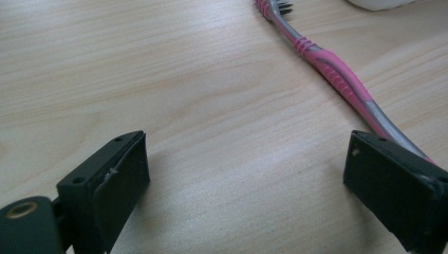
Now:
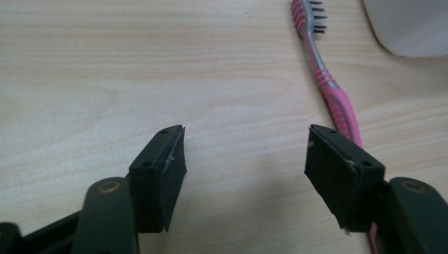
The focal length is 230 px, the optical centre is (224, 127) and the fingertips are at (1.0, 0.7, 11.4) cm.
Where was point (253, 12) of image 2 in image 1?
[218, 16]
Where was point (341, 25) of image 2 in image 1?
[310, 3]
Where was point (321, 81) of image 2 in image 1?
[302, 49]
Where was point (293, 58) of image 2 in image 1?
[268, 42]
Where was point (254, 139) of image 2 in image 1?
[247, 122]
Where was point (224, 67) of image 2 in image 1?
[200, 66]
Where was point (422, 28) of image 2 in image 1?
out of view
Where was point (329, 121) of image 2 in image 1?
[326, 86]
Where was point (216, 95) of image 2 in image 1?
[198, 92]
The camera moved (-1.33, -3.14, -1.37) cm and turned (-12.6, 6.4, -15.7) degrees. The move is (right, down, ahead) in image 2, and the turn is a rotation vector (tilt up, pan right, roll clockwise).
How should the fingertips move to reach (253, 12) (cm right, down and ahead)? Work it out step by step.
In image 1: (218, 16)
Lens distortion: small
Without the rotation = (218, 16) rotated by (12.6, -6.4, 15.7) degrees = (232, -55)
Disparity in y = -55 − 12 = -67 px
Pixels from centre = -55 − 127 = -182 px
Depth = (focal length × move down − pixels from centre × move ahead) ÷ disparity = (230 × (-3.14) − (-182) × (-1.37)) ÷ (-67) = (-722.2 − 249.34) ÷ (-67) = -971.54 ÷ (-67) = 14.5 cm
Right of the camera = (x − centre x) × depth ÷ focal length = (253 − 224) × 14.5 ÷ 230 = 1.8 cm
Down from the camera = (y − centre y) × depth ÷ focal length = (12 − 127) × 14.5 ÷ 230 = -7.2 cm
Offset = (right, down, depth) − fingertips = (1.8, -7.2, 14.5) − (1.0, 0.7, 11.4) = (0.8, -7.9, 3.1) cm
Between the fingers? no
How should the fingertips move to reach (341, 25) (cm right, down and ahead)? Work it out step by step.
In image 1: (310, 3)
Lens distortion: small
Without the rotation = (310, 3) rotated by (12.6, -6.4, 15.7) degrees = (332, -34)
Disparity in y = -34 − 25 = -59 px
Pixels from centre = -34 − 127 = -161 px
Depth = (focal length × move down − pixels from centre × move ahead) ÷ disparity = (230 × (-3.14) − (-161) × (-1.37)) ÷ (-59) = (-722.2 − 220.57) ÷ (-59) = -942.77 ÷ (-59) = 16.0 cm
Right of the camera ≈ 8.3 cm
Down from the camera ≈ -7.1 cm
Offset = (right, down, depth) − fingertips = (8.3, -7.1, 16.0) − (1.0, 0.7, 11.4) = (7.3, -7.8, 4.6) cm
Between the fingers? no
